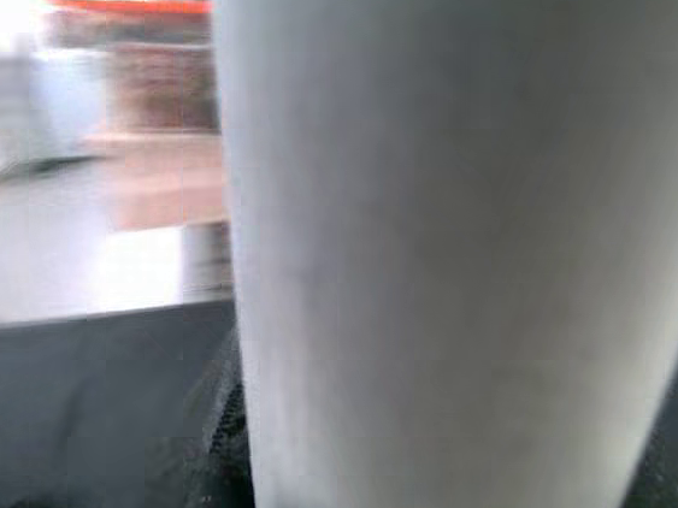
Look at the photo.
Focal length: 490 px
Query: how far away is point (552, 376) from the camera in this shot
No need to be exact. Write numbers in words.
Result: forty-eight millimetres
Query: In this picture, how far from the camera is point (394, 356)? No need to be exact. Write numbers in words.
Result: forty-eight millimetres
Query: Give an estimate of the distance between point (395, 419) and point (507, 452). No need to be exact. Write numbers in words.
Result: thirteen millimetres
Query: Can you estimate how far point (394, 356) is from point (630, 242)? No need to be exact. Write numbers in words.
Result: twenty-four millimetres
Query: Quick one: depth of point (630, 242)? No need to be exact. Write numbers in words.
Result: forty-three millimetres
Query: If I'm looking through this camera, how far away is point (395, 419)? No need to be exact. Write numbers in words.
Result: fifty-two millimetres
